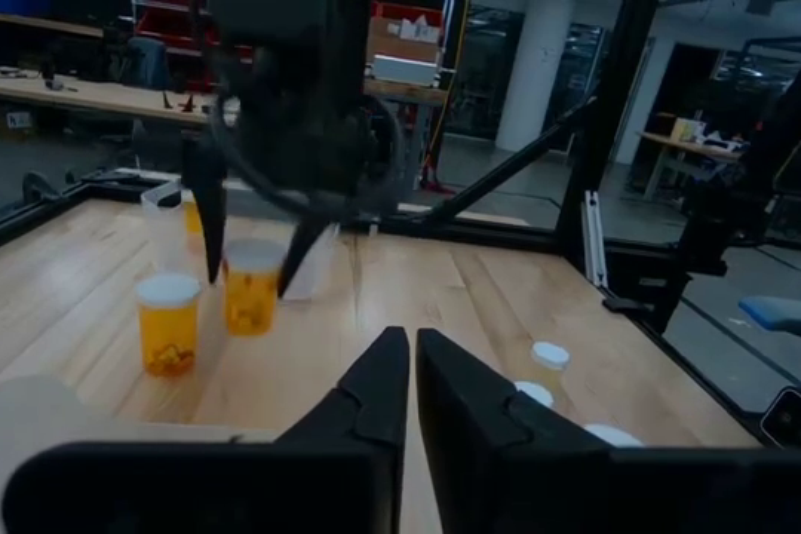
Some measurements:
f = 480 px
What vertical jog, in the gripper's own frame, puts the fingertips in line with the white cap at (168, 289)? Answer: Shift 3.0 in down.
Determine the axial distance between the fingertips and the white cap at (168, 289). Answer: 9.0 in in the pointing direction.
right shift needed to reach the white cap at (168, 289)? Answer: Nope.
